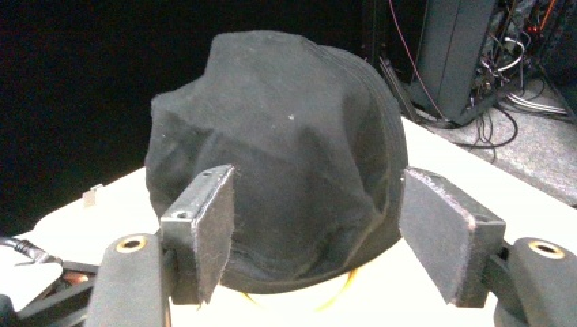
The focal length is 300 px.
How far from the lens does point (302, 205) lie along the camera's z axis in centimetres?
17.7

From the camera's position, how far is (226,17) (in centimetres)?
104.6

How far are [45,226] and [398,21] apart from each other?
1.471m

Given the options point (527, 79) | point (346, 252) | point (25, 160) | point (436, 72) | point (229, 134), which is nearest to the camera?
point (229, 134)

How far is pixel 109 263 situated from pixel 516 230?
0.414 m

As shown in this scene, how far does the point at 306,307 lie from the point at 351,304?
48mm

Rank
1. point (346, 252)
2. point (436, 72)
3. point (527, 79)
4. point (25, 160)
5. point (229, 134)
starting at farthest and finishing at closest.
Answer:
point (527, 79) → point (436, 72) → point (25, 160) → point (346, 252) → point (229, 134)

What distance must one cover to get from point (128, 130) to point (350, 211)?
1071 mm

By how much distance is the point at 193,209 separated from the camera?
0.073 meters

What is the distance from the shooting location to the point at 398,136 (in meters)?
0.288

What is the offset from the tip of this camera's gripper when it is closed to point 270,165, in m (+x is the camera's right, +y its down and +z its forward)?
(-0.019, -0.005, 0.056)

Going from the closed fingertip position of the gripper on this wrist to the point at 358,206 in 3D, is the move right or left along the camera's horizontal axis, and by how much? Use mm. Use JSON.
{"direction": "right", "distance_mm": 35}

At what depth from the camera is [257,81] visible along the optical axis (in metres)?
0.174

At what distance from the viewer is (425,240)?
86mm

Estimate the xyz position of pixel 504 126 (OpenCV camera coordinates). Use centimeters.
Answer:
(103.3, -17.7, 140.3)

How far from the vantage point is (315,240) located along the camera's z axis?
19.1 cm

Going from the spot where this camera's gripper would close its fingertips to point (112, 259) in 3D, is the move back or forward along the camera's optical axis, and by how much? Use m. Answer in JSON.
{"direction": "back", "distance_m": 0.052}

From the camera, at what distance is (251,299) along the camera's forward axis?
0.335 m

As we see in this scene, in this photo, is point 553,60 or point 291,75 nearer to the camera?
point 291,75

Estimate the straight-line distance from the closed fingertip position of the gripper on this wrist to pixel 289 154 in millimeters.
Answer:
57

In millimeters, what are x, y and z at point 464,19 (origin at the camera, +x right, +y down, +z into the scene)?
(688, -558, 1143)

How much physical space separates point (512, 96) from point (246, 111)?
70.44 inches

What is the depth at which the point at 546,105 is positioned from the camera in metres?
1.429

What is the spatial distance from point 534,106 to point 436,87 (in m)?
0.510

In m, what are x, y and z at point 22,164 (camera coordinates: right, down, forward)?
(-0.836, 0.003, 0.925)

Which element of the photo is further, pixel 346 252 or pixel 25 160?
pixel 25 160
